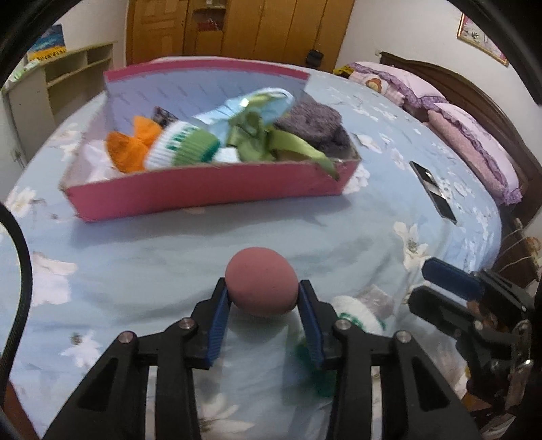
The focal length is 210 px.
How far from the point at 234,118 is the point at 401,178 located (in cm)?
27.4

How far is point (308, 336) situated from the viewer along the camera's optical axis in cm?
8.7

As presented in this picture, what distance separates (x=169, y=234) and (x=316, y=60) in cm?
306.9

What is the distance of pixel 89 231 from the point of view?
13.5 cm

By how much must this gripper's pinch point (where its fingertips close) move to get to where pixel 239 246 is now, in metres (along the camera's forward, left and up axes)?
(0.028, 0.017, 0.023)

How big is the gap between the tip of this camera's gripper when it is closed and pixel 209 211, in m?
0.079

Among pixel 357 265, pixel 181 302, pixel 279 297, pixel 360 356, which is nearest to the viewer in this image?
pixel 360 356

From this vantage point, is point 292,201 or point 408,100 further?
point 408,100

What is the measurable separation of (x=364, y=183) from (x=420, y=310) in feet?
0.601

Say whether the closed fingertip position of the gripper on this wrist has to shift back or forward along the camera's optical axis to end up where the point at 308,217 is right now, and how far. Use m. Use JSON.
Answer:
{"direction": "forward", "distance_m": 0.059}

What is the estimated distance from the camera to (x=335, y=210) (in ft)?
0.666

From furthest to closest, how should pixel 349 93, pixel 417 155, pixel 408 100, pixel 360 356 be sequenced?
pixel 408 100, pixel 349 93, pixel 417 155, pixel 360 356

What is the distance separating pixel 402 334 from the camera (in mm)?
63

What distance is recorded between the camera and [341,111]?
0.446m

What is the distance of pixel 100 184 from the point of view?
11.3 cm

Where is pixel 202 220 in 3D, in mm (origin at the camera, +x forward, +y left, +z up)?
(165, 48, 9)

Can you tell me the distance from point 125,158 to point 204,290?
127 mm

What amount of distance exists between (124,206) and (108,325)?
9.2cm

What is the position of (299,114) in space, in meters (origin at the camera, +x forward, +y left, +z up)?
(0.202, -0.042, 0.129)

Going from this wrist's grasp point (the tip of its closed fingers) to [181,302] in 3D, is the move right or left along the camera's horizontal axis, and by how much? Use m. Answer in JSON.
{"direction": "left", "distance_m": 0.053}

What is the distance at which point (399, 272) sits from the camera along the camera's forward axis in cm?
17.1

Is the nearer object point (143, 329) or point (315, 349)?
point (315, 349)

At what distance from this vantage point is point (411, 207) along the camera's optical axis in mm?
233

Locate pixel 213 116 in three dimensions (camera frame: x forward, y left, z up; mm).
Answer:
(199, 53, 126)

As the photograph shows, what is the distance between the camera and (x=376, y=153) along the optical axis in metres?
0.294

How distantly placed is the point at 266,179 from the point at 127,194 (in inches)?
4.34

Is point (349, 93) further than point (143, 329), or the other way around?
point (349, 93)
